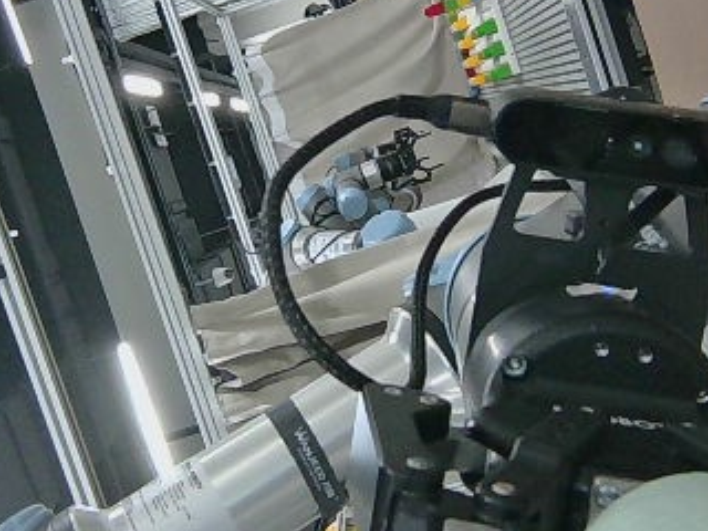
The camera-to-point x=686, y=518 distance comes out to 18 cm.
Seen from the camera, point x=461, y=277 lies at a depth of 41 cm.
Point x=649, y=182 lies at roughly 31 cm from the camera.
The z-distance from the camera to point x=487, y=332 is 33 cm.
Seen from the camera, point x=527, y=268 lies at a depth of 33 cm.
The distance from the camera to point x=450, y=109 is 33 cm.
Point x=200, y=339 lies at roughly 210 cm from the camera.
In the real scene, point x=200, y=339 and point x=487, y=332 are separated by 181 cm, point to point.
